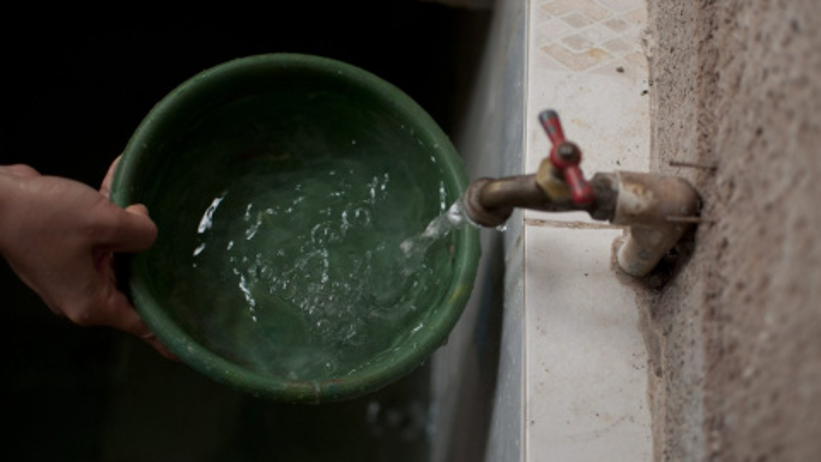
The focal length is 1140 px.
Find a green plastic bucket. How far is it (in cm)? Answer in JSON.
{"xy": [296, 228], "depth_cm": 101.9}
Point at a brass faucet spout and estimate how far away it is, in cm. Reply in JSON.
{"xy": [529, 195], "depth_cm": 76.6}
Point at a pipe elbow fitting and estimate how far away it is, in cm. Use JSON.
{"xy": [650, 218], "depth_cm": 75.8}
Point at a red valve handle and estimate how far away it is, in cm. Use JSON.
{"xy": [567, 159], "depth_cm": 72.4}
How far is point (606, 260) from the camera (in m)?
0.876
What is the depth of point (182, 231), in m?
0.986
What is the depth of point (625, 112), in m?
0.921
